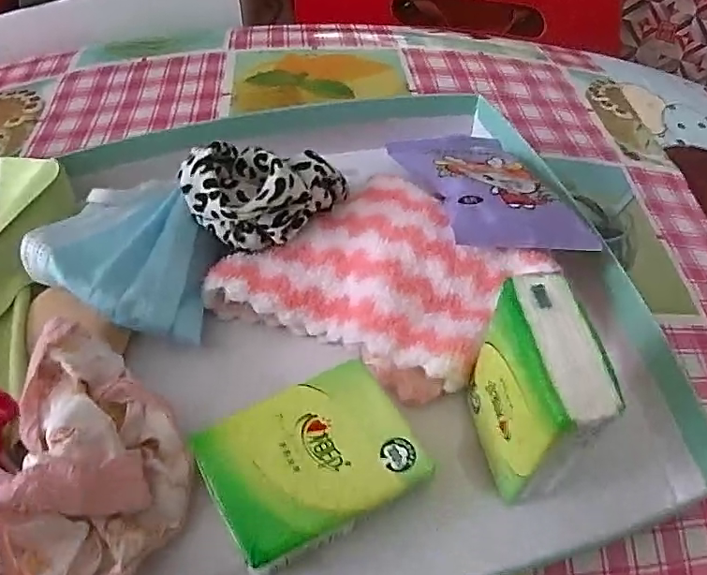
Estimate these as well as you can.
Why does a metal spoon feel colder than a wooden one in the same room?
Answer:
Metal conducts heat away from the skin faster than wood does.
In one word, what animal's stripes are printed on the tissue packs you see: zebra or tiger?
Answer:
Neither
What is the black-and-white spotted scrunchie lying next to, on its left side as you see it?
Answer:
It is next to the light blue face mask.
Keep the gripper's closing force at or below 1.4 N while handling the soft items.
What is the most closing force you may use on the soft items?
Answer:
1.4 N
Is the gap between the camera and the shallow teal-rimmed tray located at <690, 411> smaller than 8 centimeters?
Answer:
no
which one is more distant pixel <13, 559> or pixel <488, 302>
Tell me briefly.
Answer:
Pixel <488, 302>, I'd say.
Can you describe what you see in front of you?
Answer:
I see a shallow box lid or tray on a table with a colourful checked and fruit-patterned cover. It holds soft items such as a fluffy cloth, scrunchies and a pleated face mask, along with tissue packs and a flat packet with a cartoon on it.
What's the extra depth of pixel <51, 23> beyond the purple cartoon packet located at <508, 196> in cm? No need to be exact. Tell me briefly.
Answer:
Roughly 22 centimeters.
